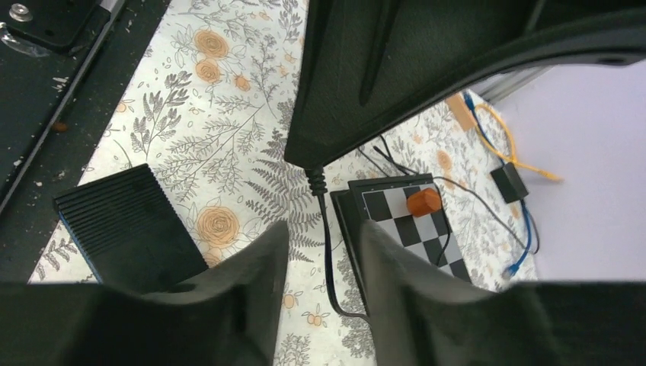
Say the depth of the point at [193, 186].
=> about 30.7 centimetres
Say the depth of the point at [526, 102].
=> about 73.9 centimetres
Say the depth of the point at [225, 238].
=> about 30.5 centimetres
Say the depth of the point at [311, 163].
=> about 12.3 centimetres
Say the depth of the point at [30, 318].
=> about 3.3 centimetres
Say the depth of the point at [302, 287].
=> about 33.1 centimetres
